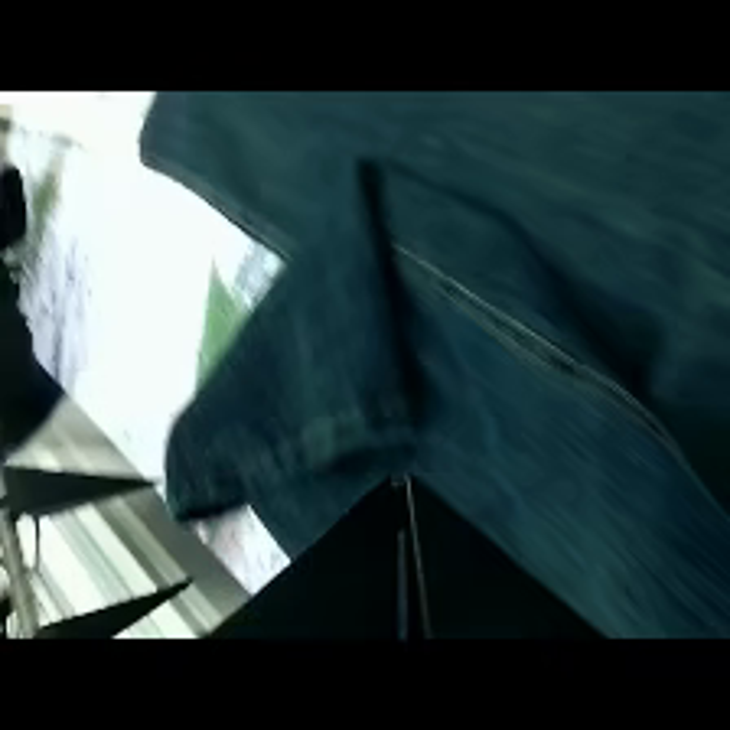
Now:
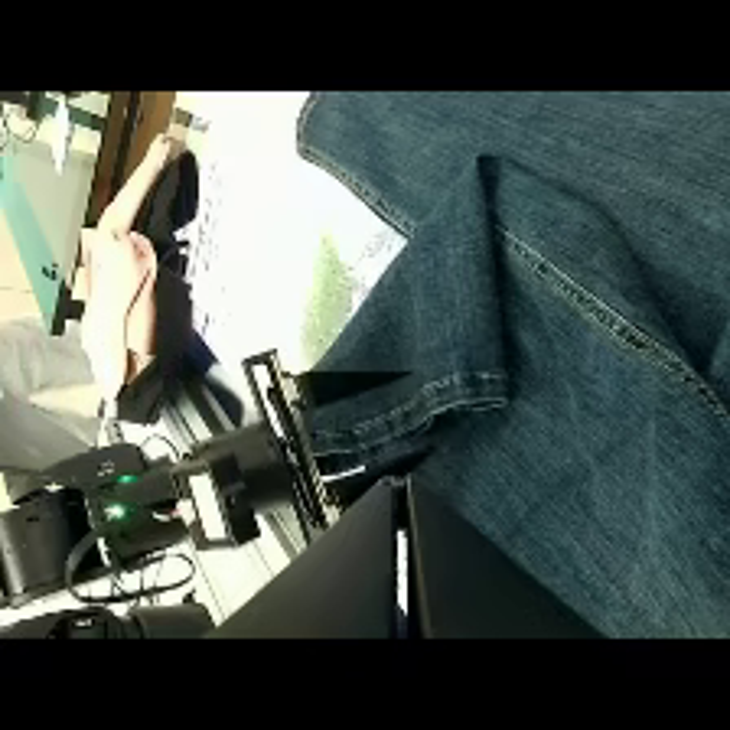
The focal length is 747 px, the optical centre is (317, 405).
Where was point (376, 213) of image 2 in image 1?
[243, 230]
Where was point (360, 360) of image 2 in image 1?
[238, 398]
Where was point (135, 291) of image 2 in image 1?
out of view
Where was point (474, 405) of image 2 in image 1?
[378, 440]
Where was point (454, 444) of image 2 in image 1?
[359, 486]
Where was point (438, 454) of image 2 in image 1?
[341, 497]
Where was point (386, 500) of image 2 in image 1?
on the gripper
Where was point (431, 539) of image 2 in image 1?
on the gripper
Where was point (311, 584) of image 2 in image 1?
on the gripper
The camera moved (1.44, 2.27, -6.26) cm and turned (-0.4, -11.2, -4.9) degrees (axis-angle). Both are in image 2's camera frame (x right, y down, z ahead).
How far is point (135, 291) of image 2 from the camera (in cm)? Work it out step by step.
Same point in image 1: out of view, so can't triangulate
Depth by eye ≈ 87.8 cm
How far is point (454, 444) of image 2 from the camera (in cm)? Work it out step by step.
Same point in image 1: (359, 486)
Lens distortion: small
Corrected for the turn = (359, 486) rotated by (0.4, 11.2, 4.9) degrees = (502, 493)
Shift in y = 493 - 444 = 49 px
Pixels from centre = 493 - 405 = 88 px
Depth = (focal length × move down - pixels from centre × move ahead) / shift = (747 × 2.27 - 88 × (-6.26)) / 49 = (1695.69 - (-550.88)) / 49 = 2246.57 / 49 = 45.8 cm
